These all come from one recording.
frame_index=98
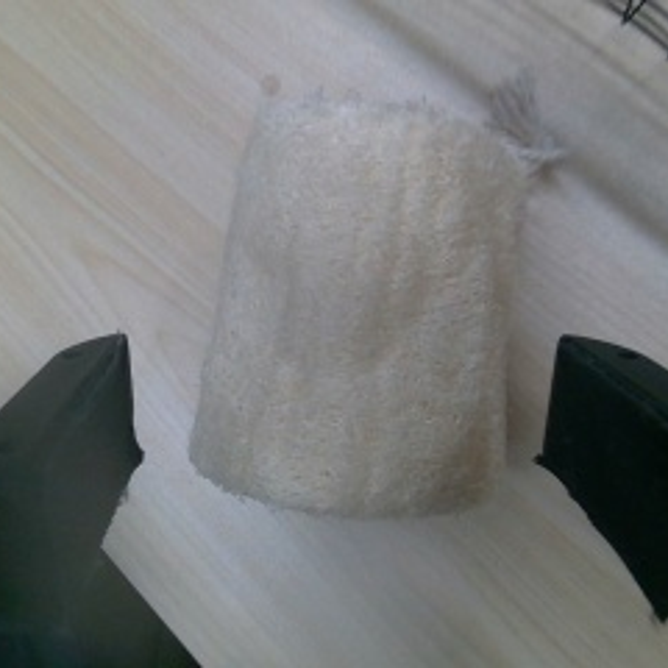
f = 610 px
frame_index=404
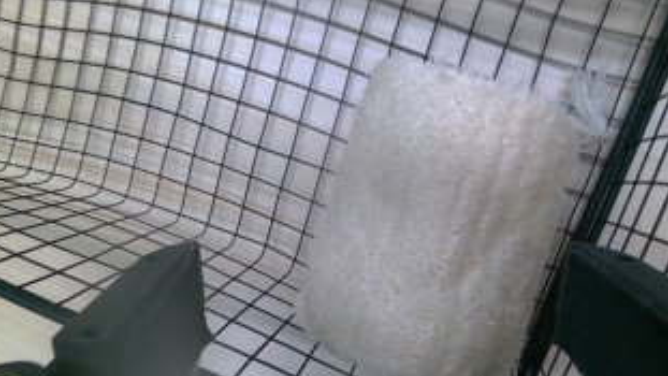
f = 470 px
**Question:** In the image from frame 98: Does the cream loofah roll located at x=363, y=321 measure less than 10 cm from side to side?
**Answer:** Yes

